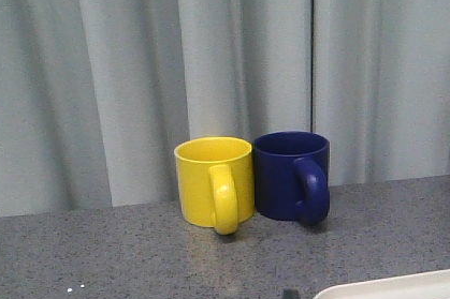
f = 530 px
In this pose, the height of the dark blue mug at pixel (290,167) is 7.9 cm.
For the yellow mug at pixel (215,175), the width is 8.5 cm.
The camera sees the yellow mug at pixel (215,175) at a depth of 55.5 cm.
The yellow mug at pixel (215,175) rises 7.9 cm from the work surface.
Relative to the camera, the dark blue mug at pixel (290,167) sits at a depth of 57.1 cm.
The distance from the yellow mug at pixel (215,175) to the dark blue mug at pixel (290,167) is 8.2 cm.
